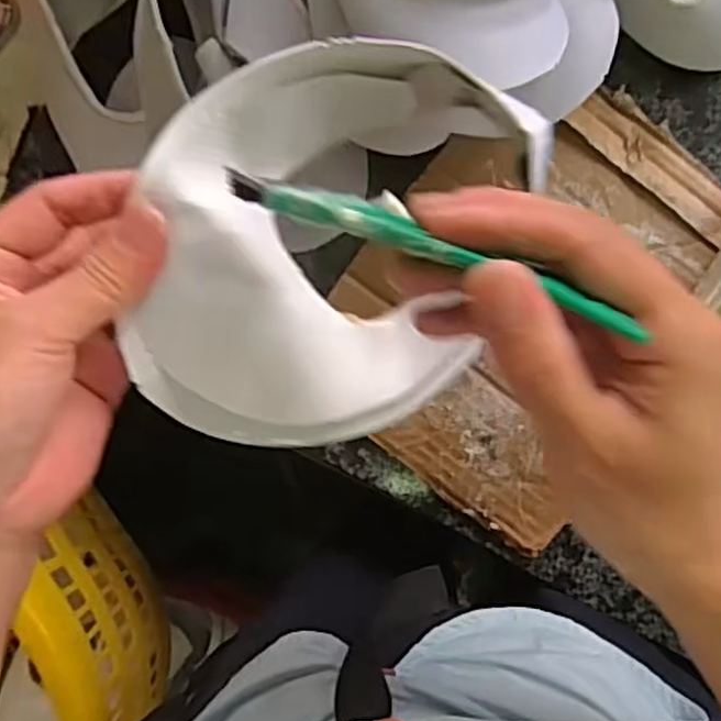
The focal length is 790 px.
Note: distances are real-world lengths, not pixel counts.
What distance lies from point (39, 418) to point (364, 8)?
0.838ft

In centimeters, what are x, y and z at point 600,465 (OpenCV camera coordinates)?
(6.7, 2.9, 21.1)

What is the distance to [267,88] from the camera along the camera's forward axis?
28.9 cm

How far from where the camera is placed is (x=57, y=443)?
28.6 centimetres

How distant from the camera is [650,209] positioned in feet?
1.581

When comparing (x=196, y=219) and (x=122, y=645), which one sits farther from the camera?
(x=122, y=645)

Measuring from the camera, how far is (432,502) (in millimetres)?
518

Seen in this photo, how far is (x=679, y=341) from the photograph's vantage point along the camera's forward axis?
205mm

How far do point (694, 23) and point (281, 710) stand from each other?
1.410 ft

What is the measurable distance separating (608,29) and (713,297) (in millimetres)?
167

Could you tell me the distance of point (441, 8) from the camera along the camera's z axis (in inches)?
15.40

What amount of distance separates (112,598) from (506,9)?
1.805ft

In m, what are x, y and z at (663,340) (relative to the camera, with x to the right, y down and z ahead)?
(0.084, -0.006, 0.206)

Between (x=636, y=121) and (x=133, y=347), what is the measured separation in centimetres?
34.7

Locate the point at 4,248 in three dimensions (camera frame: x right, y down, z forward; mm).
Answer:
(-118, -38, 292)

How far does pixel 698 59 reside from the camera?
1.486ft

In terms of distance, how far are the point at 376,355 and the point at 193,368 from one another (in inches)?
2.76

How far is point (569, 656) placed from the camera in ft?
1.231

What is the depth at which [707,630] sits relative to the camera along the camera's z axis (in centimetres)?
23.5
